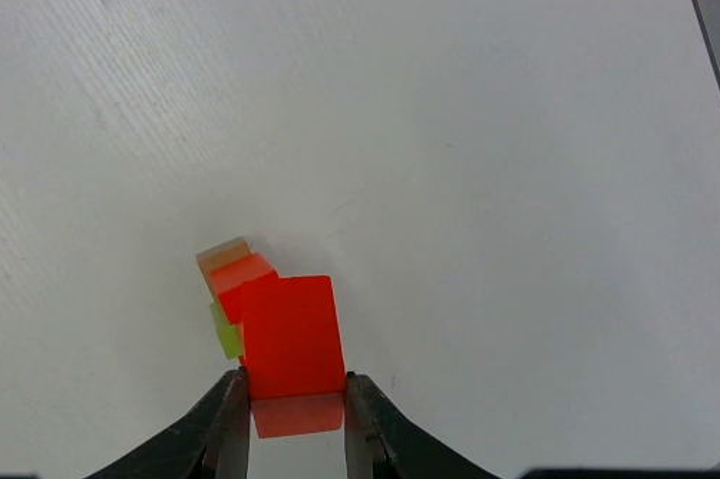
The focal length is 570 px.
[request] How far to the side of the end effector does the square red-orange top block at column 293, row 350 lie? Use a full sentence.
[reply] To line the gripper up with the square red-orange top block at column 293, row 350, it needs to move 0.1 cm to the left.
[request] how far do I still have to push forward to be even with the square red-orange top block at column 293, row 350
Use a full sentence.
[reply] Looking down the gripper's axis, the fingertips are behind the square red-orange top block at column 293, row 350 by 0.8 cm.
